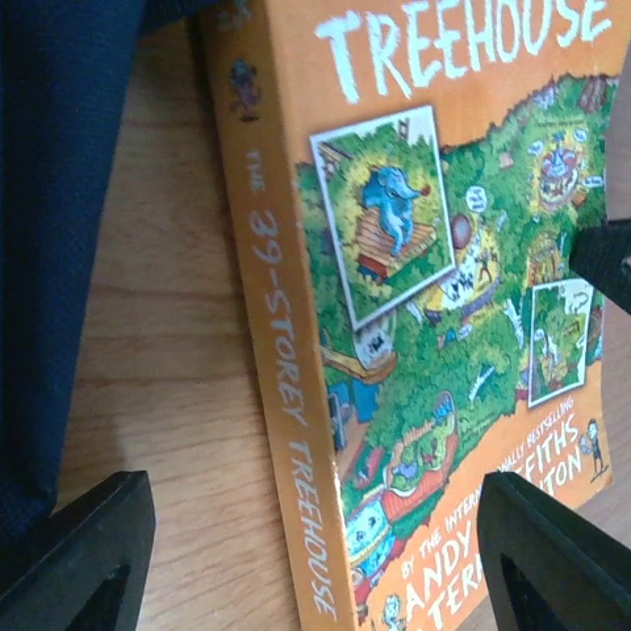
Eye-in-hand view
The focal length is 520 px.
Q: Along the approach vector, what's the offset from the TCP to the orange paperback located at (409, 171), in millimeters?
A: 47 millimeters.
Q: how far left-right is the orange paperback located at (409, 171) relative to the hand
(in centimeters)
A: Right by 2.1 centimeters.
